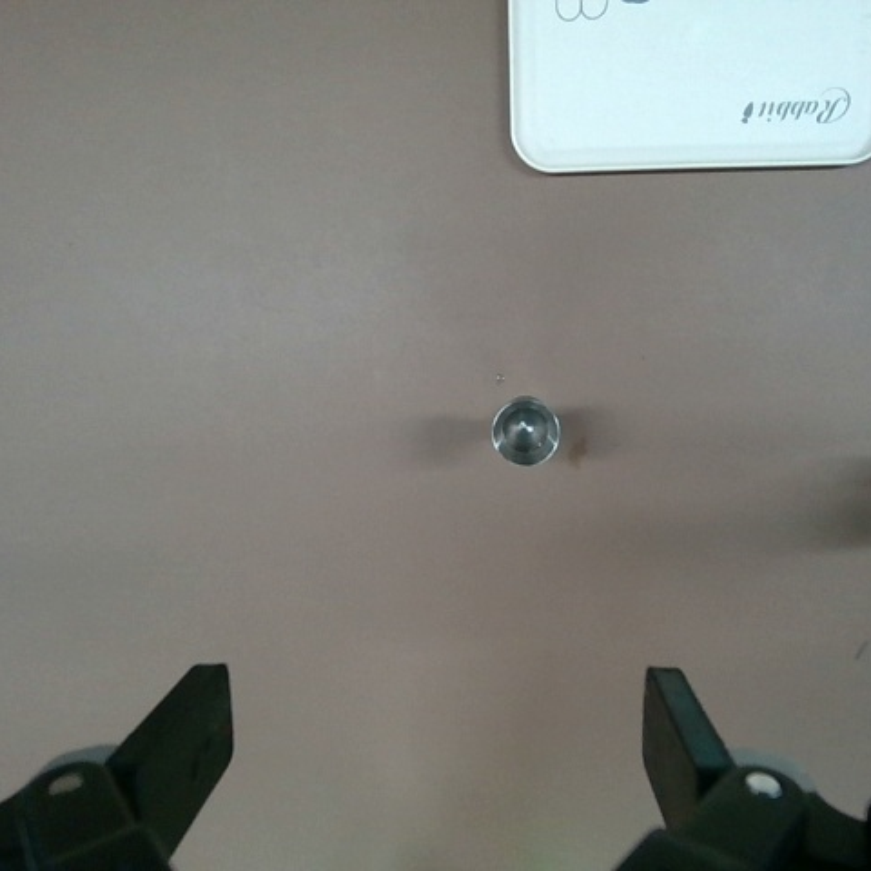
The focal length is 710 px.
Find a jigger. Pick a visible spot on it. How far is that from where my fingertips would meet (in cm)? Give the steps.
Where the fingertips would meet: at (437, 709), depth ~ 16.4 cm
Jigger: at (523, 430), depth ~ 56.9 cm
Forward = object depth - fingertip depth = 56.9 - 16.4 = 40.5 cm
Right of the fingertips ~ 4.4 cm
Down from the fingertips ~ -7.2 cm
Straight-line distance = sqrt(forward**2 + right**2 + down**2) = sqrt(40.5**2 + 4.4**2 + (-7.2)**2) = 41.4 cm
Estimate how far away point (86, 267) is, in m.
0.602
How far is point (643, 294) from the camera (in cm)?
59.4
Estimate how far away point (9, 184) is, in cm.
59.4
